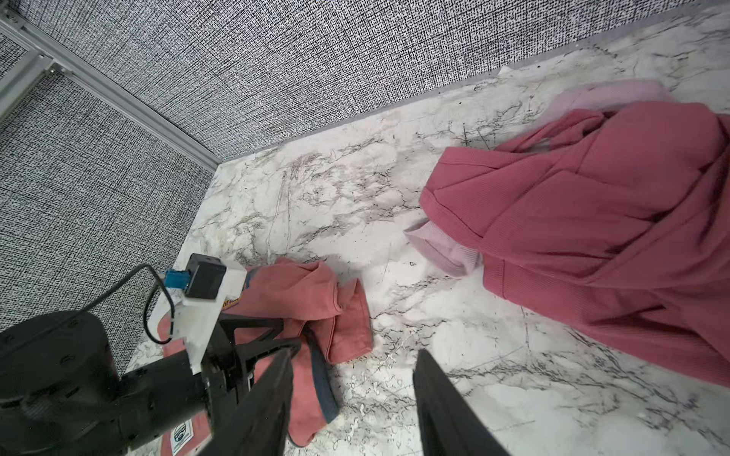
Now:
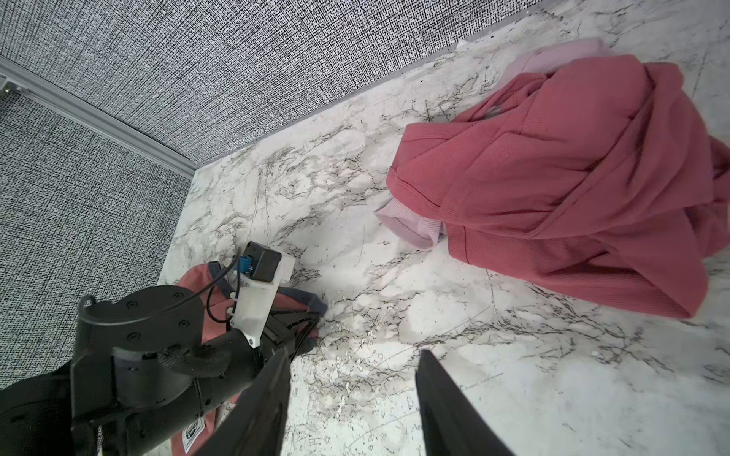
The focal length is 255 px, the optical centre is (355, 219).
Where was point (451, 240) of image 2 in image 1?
[487, 271]
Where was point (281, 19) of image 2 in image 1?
[324, 28]
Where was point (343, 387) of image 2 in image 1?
[357, 408]
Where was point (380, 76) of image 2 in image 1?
[415, 93]
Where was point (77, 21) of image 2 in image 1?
[128, 12]
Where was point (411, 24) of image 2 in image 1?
[454, 45]
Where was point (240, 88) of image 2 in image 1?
[274, 91]
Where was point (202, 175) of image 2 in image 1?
[225, 171]
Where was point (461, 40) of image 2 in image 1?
[504, 66]
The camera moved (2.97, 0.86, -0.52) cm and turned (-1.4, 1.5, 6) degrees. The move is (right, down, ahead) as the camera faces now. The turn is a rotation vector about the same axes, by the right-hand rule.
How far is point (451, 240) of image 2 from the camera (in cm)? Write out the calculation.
Same point in image 1: (487, 271)
Lens distortion: small
Corrected for the turn = (487, 271) rotated by (1.4, -1.5, -6) degrees = (482, 250)
Parallax in x = 482 - 451 = 31 px
Pixels from centre = 482 - 355 = 127 px
Depth = (focal length * move right - pixels from centre * move ahead) / parallax = (255 * 2.97 - 127 * (-0.52)) / 31 = (757.35 - (-66.04)) / 31 = 823.39 / 31 = 26.6 cm
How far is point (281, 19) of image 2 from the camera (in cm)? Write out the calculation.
Same point in image 1: (324, 28)
Lens distortion: small, but non-square pixels can throw off triangulation
Depth by eye ~ 42.2 cm
